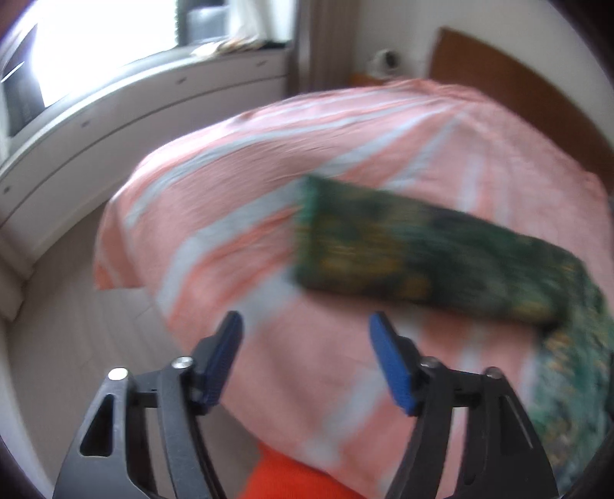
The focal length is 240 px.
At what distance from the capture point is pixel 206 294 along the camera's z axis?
152mm

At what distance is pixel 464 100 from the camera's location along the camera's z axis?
1.04 metres

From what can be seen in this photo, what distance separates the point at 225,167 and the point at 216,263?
0.409ft

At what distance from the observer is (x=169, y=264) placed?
168 millimetres

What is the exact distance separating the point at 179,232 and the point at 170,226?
0.02 m

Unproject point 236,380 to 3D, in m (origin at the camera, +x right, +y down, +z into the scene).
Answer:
(-0.041, 0.074, 0.126)

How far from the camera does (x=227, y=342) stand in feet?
0.29

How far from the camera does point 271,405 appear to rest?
11.9 cm

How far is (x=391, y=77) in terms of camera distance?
54.79 inches

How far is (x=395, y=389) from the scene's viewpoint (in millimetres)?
75

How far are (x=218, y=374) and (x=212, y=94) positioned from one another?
1636mm

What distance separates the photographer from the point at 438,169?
14.00 inches

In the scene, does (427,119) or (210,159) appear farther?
(427,119)

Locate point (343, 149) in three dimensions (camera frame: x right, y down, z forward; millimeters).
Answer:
(55, -153, 311)

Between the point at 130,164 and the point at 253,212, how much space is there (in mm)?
1360

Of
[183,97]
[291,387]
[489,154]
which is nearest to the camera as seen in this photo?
[291,387]

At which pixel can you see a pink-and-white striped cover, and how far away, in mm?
[238,184], 219 mm

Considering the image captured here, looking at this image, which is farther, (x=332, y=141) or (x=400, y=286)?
(x=332, y=141)
